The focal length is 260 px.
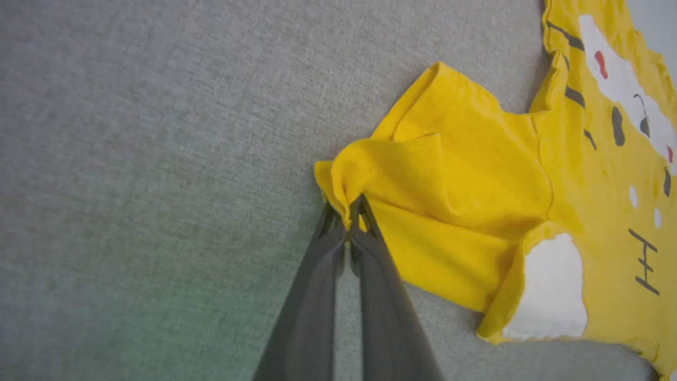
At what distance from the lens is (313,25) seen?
0.111 metres

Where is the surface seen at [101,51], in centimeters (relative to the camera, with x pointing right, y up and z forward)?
(-7.7, 4.3, 8.3)

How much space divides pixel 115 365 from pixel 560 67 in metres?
0.281

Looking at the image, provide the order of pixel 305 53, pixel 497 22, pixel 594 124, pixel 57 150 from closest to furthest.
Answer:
pixel 57 150 → pixel 305 53 → pixel 497 22 → pixel 594 124

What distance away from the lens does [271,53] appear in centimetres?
10.3

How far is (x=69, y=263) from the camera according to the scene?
0.078 m

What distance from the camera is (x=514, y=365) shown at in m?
0.149

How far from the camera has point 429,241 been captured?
12.5 cm

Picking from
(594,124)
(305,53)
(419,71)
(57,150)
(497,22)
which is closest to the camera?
(57,150)

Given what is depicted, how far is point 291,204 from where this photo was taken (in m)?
0.102

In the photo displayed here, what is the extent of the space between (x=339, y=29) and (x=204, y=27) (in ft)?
0.181

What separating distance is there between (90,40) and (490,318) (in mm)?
210

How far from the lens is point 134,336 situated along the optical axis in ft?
0.277

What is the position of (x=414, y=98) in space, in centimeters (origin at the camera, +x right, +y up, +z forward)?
(3.8, 4.0, 12.6)

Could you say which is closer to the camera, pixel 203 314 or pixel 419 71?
pixel 203 314

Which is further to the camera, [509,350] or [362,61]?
[509,350]

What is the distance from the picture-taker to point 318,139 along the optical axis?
0.108 m

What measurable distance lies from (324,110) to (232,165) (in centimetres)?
4.3

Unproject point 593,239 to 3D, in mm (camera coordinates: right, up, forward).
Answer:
(187, -43, 180)

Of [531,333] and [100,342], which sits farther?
[531,333]

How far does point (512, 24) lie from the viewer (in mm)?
164

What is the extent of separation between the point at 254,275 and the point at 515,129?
0.533 feet

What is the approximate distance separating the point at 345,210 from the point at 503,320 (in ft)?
0.359
